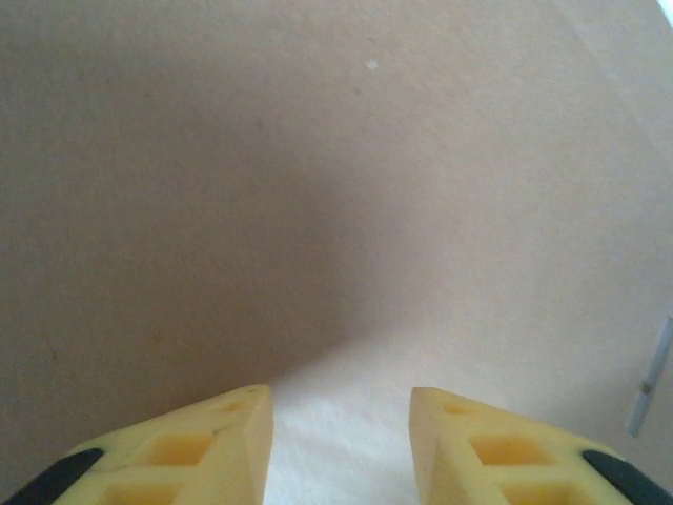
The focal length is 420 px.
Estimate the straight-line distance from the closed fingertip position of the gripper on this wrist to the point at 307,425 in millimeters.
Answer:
24

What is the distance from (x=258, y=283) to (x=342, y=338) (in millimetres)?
29

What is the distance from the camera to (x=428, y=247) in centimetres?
12.7

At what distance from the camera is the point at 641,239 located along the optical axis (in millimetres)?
180

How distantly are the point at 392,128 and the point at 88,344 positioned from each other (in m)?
0.093

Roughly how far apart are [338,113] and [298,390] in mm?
74

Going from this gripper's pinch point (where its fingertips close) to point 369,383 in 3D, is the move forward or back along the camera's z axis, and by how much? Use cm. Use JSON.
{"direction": "forward", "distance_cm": 2.7}

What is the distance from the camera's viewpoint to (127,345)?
9.1 centimetres

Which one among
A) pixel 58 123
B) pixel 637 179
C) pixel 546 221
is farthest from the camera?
pixel 637 179

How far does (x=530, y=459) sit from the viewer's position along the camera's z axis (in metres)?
0.069

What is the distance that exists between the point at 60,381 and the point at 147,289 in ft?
0.082

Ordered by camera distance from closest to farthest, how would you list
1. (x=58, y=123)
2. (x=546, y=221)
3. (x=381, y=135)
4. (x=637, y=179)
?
(x=58, y=123)
(x=381, y=135)
(x=546, y=221)
(x=637, y=179)

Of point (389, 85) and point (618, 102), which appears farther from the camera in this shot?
point (618, 102)

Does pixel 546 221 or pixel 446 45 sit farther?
pixel 546 221

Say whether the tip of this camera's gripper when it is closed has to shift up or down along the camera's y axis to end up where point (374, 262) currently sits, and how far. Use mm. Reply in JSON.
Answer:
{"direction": "up", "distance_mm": 32}

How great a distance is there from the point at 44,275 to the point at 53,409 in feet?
0.092

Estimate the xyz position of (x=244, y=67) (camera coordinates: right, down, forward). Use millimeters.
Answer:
(-21, -44, 98)

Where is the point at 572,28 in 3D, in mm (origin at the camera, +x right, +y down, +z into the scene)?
(87, -82, 150)

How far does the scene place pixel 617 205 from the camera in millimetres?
170

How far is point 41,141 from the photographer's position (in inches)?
3.21

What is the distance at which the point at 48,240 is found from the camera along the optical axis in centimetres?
8.3

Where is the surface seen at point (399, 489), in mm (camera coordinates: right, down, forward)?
(20, 73, 128)

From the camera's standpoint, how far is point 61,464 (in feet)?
0.199

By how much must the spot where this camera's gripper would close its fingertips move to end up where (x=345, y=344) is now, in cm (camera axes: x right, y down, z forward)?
(0.2, -0.9, 2.2)

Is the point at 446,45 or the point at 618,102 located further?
the point at 618,102

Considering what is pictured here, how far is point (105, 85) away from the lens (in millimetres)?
86
